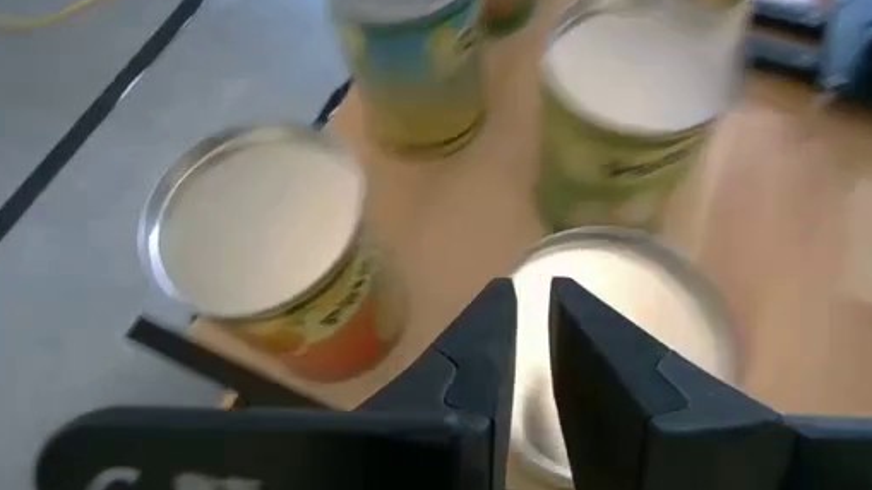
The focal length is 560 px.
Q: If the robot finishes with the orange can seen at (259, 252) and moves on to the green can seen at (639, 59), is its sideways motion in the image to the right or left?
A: Right.
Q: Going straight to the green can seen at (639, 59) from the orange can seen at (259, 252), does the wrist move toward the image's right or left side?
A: Right.
